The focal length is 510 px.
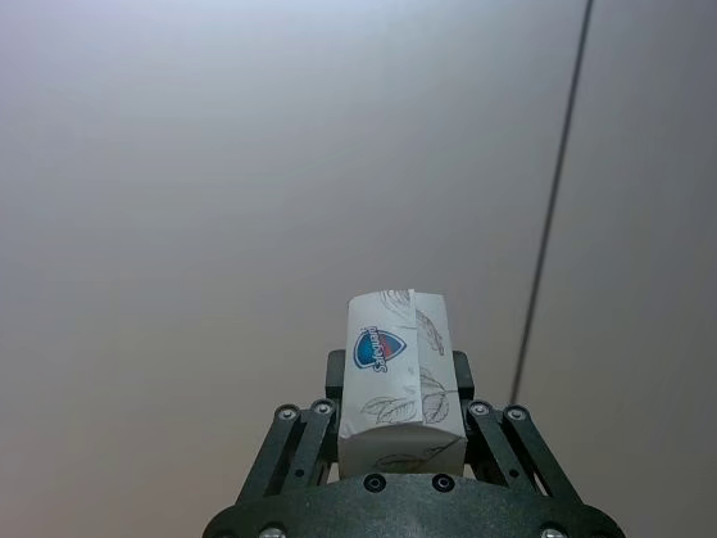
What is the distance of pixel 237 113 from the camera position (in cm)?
47.6

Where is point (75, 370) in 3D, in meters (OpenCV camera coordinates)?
(-0.265, 0.095, 0.473)

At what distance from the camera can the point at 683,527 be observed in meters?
0.40

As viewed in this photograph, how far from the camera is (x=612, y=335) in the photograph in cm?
42.3

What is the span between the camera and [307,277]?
45.8 centimetres

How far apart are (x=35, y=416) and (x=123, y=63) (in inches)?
13.66

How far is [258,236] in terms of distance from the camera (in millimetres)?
466

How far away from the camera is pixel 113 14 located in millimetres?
496

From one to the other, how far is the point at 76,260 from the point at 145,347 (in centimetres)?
11.1

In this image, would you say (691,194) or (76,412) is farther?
(76,412)

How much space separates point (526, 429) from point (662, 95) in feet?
1.37

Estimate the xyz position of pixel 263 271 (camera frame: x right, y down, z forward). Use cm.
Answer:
(-8.7, 0.2, 46.3)

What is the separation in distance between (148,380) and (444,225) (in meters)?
0.30

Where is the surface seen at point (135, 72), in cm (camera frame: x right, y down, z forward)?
(-21.6, -19.1, 48.9)

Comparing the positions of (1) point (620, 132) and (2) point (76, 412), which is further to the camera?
(2) point (76, 412)

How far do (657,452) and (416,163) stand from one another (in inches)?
12.52

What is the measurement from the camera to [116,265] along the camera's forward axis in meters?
0.48

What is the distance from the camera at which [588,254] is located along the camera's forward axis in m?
0.43

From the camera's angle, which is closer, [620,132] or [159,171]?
[620,132]

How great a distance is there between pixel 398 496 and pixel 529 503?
0.100 ft

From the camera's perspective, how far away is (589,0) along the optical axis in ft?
1.47
